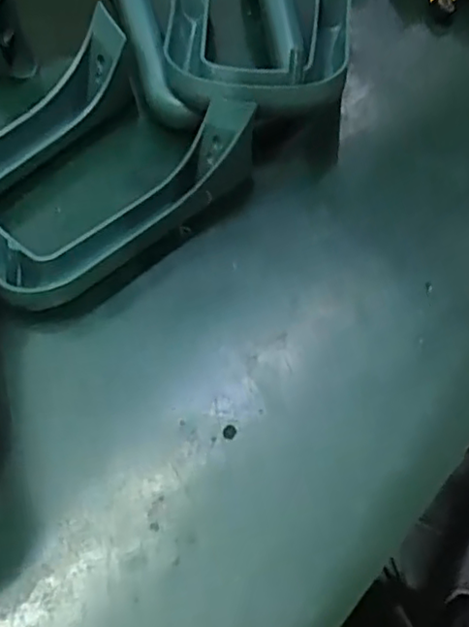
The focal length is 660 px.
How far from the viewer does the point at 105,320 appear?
361 millimetres

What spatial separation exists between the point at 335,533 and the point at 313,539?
1.1cm

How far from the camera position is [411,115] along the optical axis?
0.442 meters

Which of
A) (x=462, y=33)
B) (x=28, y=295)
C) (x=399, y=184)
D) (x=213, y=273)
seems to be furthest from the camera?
(x=462, y=33)

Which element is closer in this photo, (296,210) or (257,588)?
(257,588)

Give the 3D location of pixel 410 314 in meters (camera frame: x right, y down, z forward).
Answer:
(0.097, 0.001, 0.358)

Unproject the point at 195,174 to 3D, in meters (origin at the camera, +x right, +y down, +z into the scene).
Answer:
(-0.023, -0.081, 0.386)

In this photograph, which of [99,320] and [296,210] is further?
[296,210]

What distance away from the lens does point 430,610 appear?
40.4 centimetres

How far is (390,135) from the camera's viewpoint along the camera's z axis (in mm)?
432

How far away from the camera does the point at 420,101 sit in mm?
450

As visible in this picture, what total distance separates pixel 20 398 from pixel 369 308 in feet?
0.619

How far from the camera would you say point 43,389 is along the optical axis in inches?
13.65

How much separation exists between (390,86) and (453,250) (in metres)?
0.139

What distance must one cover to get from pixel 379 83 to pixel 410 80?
0.085ft

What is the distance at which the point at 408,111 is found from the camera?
1.458 feet

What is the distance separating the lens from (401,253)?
386 mm

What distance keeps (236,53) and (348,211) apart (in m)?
0.250

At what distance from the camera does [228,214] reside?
1.295 feet

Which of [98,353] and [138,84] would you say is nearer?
[98,353]

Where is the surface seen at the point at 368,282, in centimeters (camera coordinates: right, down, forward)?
(7.7, -1.7, 37.2)

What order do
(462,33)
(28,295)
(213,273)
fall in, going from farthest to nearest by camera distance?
(462,33), (213,273), (28,295)
